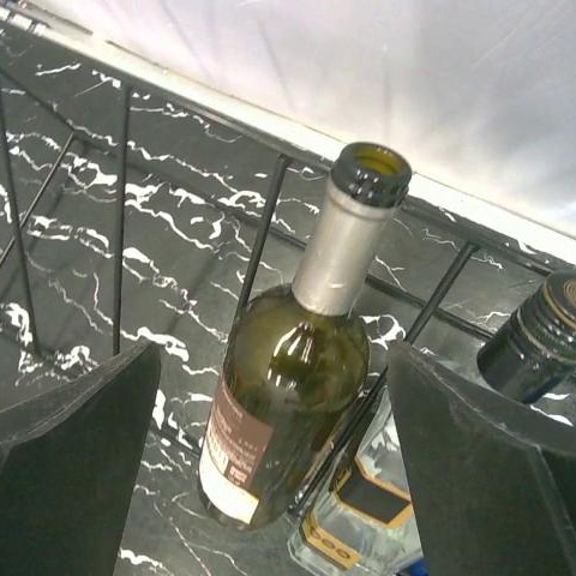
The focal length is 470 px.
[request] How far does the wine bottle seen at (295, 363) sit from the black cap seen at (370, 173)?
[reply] 9.5cm.
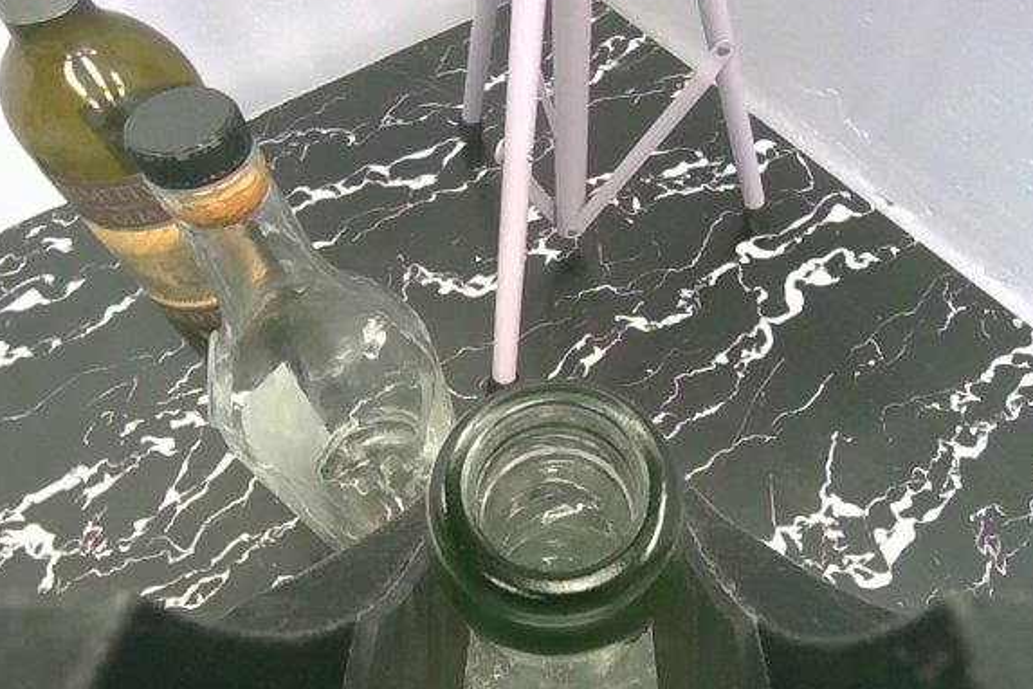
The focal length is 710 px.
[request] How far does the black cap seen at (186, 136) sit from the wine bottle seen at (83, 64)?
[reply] 13.5cm.
